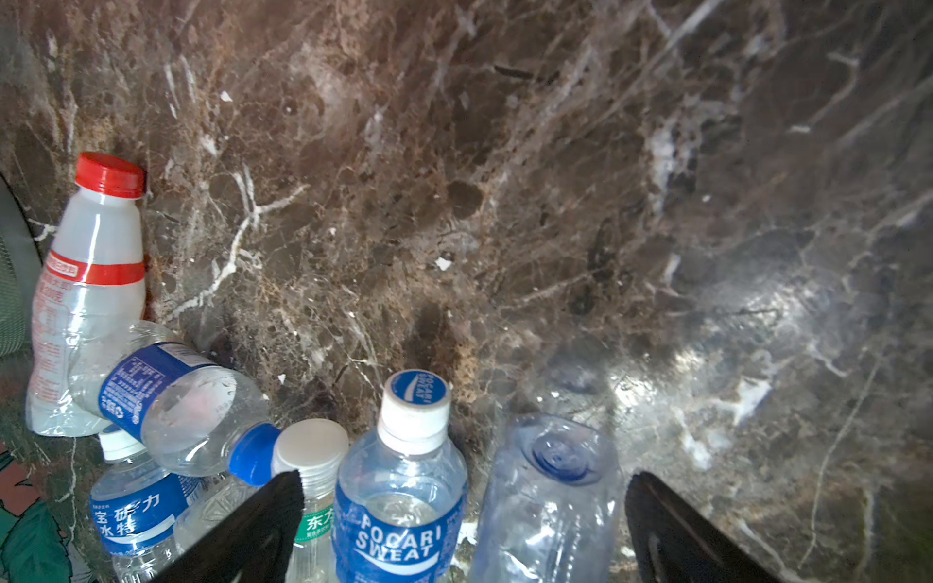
| fingertip-to-Pocari Sweat bottle located at (404, 504) displacement | 2.3 cm left, 4.4 cm down and 2.5 cm forward |
